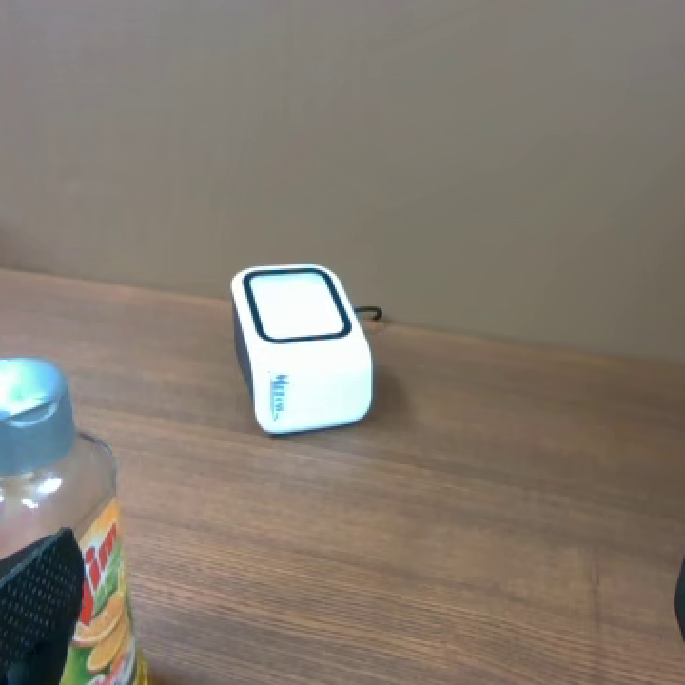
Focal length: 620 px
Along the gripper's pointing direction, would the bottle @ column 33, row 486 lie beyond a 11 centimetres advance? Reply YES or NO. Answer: NO
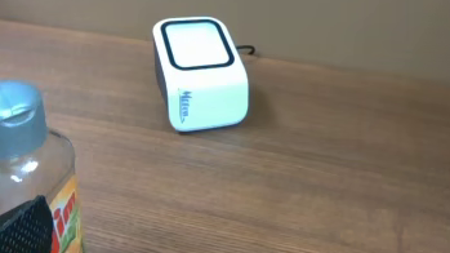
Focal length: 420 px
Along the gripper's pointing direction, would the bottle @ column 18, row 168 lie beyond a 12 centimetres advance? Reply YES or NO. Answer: NO
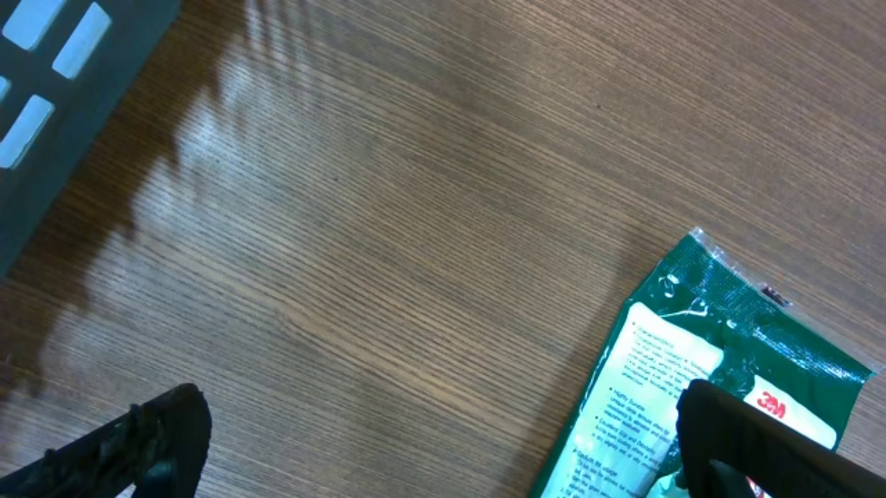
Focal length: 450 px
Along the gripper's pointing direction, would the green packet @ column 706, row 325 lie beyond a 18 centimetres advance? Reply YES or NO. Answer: NO
